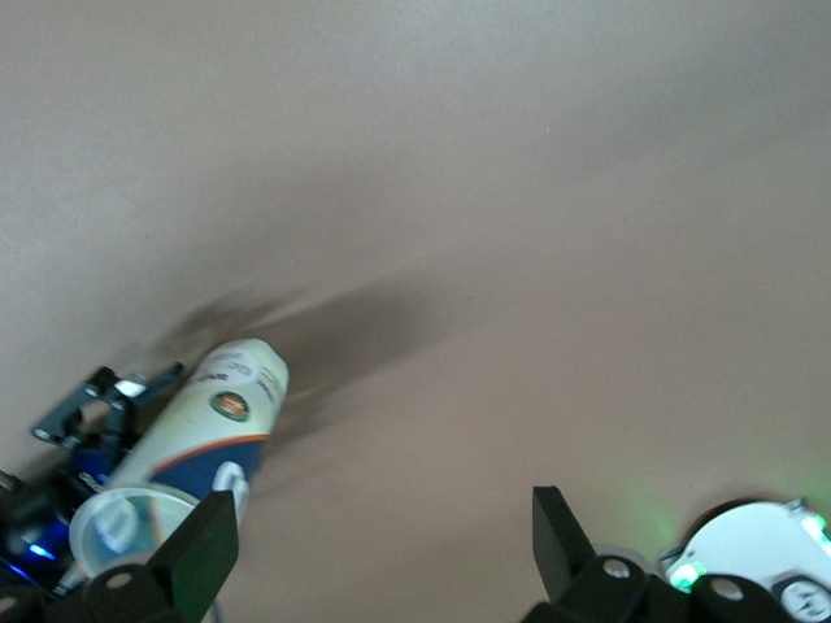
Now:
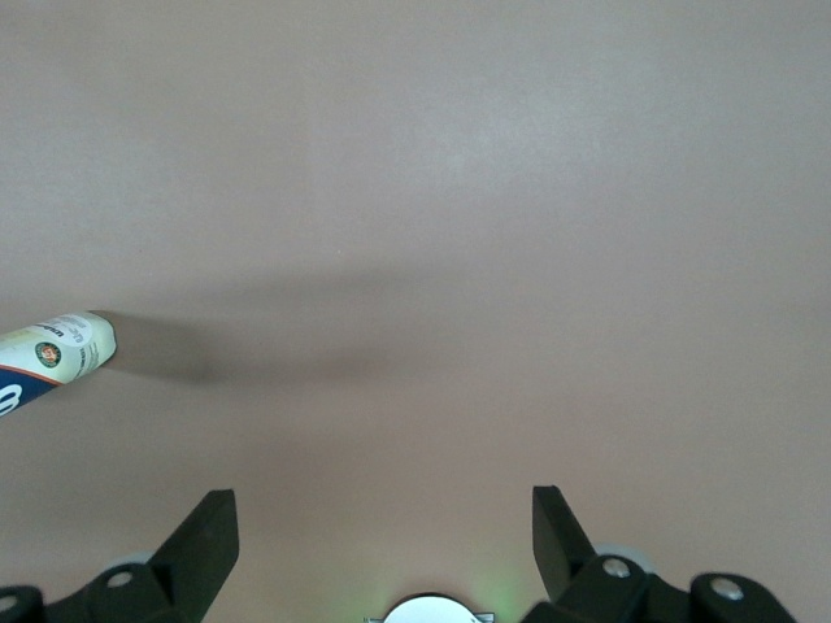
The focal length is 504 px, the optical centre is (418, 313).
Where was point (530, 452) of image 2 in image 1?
out of view
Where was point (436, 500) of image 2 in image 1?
[724, 403]
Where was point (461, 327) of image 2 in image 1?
[735, 177]
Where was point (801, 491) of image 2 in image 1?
out of view
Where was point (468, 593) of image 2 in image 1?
[770, 488]
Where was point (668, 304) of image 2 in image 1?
out of view
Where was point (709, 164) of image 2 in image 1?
out of view
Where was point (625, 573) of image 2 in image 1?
on the gripper
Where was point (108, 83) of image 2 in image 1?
out of view
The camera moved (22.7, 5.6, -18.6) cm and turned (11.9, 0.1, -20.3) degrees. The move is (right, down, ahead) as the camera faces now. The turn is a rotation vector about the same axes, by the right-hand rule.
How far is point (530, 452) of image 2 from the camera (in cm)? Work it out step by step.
Same point in image 1: out of view, so can't triangulate
Estimated depth ≈ 65.5 cm
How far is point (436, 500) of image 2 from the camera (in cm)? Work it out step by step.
Same point in image 1: (724, 403)
Lens distortion: small
Without the rotation = (724, 403) rotated by (-11.9, -0.1, 20.3) degrees = (675, 627)
Disparity in x = 675 − 436 = 239 px
Pixels from centre = 675 − 418 = 257 px
Depth = (focal length × move right − pixels from centre × move ahead) / disparity = (504 × 22.7 − 257 × (-18.6)) / 239 = (11440.8 − (-4780.2)) / 239 = 16221 / 239 = 67.9 cm
